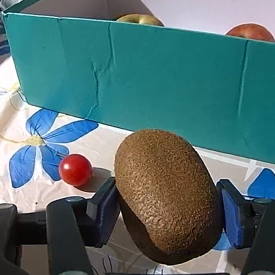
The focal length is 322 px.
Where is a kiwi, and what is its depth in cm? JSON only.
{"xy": [168, 198], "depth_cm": 11.4}
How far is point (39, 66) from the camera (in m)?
0.29
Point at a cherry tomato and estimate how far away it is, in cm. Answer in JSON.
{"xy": [75, 170], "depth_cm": 24.0}
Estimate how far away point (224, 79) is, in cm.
23.1
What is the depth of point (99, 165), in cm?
26.8
